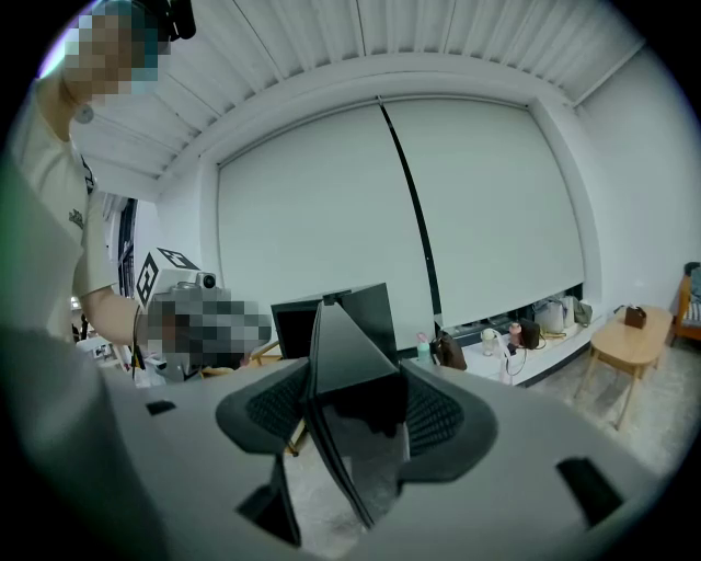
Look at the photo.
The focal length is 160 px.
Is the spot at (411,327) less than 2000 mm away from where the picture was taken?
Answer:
yes
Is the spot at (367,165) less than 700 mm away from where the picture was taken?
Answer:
no
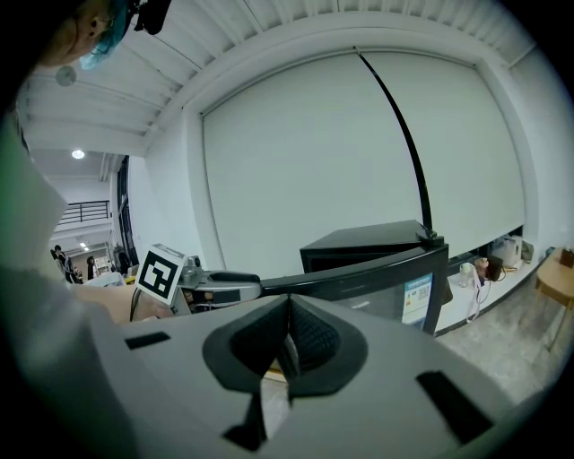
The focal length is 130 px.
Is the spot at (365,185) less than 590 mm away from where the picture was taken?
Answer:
no
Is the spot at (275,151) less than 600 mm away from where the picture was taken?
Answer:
no
